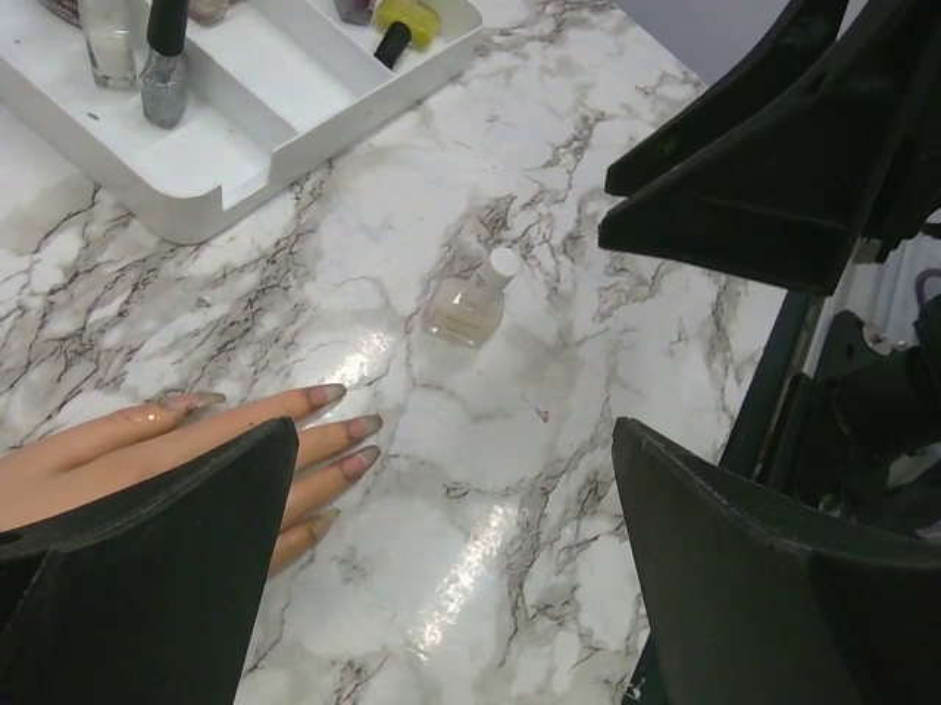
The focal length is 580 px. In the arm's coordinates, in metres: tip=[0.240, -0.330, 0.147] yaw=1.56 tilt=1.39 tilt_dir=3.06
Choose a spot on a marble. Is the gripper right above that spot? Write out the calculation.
Marble: pixel (472, 579)
Spot straight below the gripper: (352, 532)
Gap right in the picture: about 0.058 m
Gap up in the picture: about -0.016 m
Picture right, in the arm's axes = (cos(yaw), sin(yaw)) = (cos(1.56), sin(1.56)) = (0.011, 1.000)
Picture up, in the arm's axes = (-sin(yaw), cos(yaw)) = (-1.000, 0.011)
Move = gap right * picture right + gap up * picture up = 0.058 * (0.011, 1.000) + (-0.016) * (-1.000, 0.011) = (0.017, 0.058) m
Goal = tip + move = (0.240, -0.330) + (0.017, 0.058) = (0.257, -0.272) m
Distance to move = sqrt(0.017^2 + 0.058^2) = 0.060 m
Lined up (within 0.02 m)? 0.060 >= 0.02, so no
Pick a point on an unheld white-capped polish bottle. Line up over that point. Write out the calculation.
Unheld white-capped polish bottle: pixel (465, 307)
Spot straight below the gripper: (352, 532)
Gap right in the picture: about 0.039 m
Gap up in the picture: about 0.107 m
Picture right, in the arm's axes = (cos(yaw), sin(yaw)) = (cos(1.56), sin(1.56)) = (0.011, 1.000)
Picture up, in the arm's axes = (-sin(yaw), cos(yaw)) = (-1.000, 0.011)
Move = gap right * picture right + gap up * picture up = 0.039 * (0.011, 1.000) + 0.107 * (-1.000, 0.011) = (-0.107, 0.040) m
Goal = tip + move = (0.240, -0.330) + (-0.107, 0.040) = (0.133, -0.290) m
Distance to move = sqrt((-0.107)^2 + 0.040^2) = 0.114 m
Lined up before moving (within 0.02 m)? 0.114 >= 0.02, so no
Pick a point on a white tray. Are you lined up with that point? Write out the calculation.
White tray: pixel (288, 84)
Spot straight below the gripper: (352, 532)
Gap right in the picture: about -0.068 m
Gap up in the picture: about 0.257 m
Picture right, in the arm's axes = (cos(yaw), sin(yaw)) = (cos(1.56), sin(1.56)) = (0.011, 1.000)
Picture up, in the arm's axes = (-sin(yaw), cos(yaw)) = (-1.000, 0.011)
Move = gap right * picture right + gap up * picture up = -0.068 * (0.011, 1.000) + 0.257 * (-1.000, 0.011) = (-0.258, -0.065) m
Goal = tip + move = (0.240, -0.330) + (-0.258, -0.065) = (-0.018, -0.395) m
Distance to move = sqrt((-0.258)^2 + (-0.065)^2) = 0.266 m
Lined up (within 0.02 m)? 0.266 >= 0.02, so no
